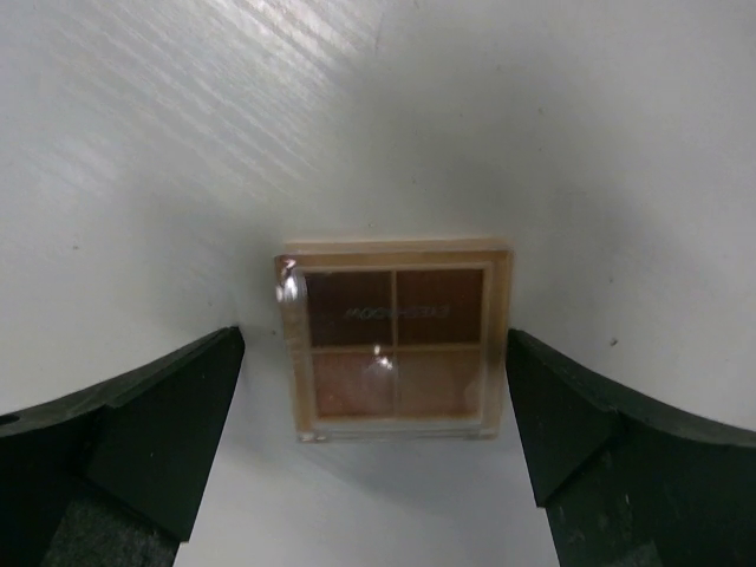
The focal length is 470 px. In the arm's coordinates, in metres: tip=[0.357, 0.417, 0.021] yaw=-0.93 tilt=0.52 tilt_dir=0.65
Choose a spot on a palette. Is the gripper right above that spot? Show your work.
Palette: at (395, 325)
Where the gripper would land: (370, 339)
Error right in the picture ≈ 0.008 m
Error up in the picture ≈ 0.006 m
Picture right, in the arm's axes = (cos(yaw), sin(yaw)) = (cos(-0.93), sin(-0.93)) = (0.598, -0.802)
Picture up, in the arm's axes = (-sin(yaw), cos(yaw)) = (0.802, 0.598)
Move = error right × picture right + error up × picture up = 0.008 × (0.598, -0.802) + 0.006 × (0.802, 0.598) = (0.010, -0.003) m
Goal = tip + move = (0.357, 0.417) + (0.010, -0.003) = (0.367, 0.414) m
Distance to move = √(0.010² + (-0.003)²) = 0.010 m
Lined up (within 0.02 m)? 0.010 < 0.02, so yes
